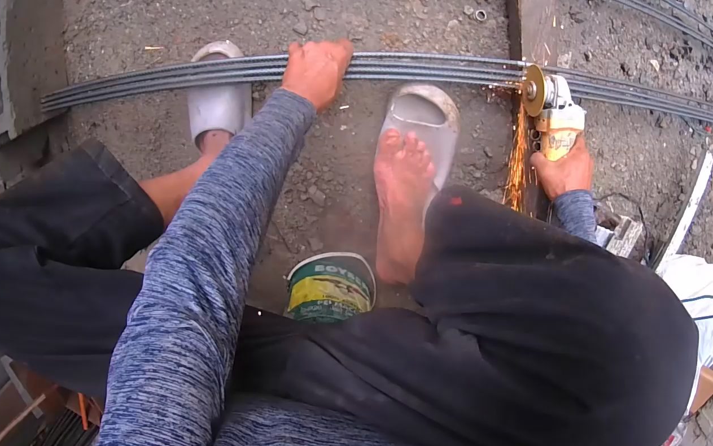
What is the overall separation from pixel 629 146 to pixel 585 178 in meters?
0.34

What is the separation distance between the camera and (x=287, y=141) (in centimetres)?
35.7

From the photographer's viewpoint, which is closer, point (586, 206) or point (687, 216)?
point (586, 206)

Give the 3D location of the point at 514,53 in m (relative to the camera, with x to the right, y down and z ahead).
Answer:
(0.254, -0.280, 0.479)

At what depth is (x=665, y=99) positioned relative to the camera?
534mm

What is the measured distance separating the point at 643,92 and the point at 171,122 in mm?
985

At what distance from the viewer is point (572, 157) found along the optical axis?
43.7cm

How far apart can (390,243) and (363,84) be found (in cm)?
26.1

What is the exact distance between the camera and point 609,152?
60.4 centimetres

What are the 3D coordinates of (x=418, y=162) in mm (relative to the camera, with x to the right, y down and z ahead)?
(101, -98, 551)

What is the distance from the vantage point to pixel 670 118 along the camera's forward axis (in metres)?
0.55

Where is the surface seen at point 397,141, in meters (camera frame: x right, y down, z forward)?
(0.063, -0.127, 0.530)

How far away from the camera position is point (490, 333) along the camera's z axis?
172 millimetres

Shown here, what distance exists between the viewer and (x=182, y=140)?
1.906 ft

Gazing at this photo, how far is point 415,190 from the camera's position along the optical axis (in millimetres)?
548

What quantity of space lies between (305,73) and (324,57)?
35mm

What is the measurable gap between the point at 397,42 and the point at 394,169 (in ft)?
0.69

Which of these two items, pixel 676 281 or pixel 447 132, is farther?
pixel 676 281

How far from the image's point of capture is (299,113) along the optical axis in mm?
371

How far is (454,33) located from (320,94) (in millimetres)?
270

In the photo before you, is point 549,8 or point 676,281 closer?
point 549,8
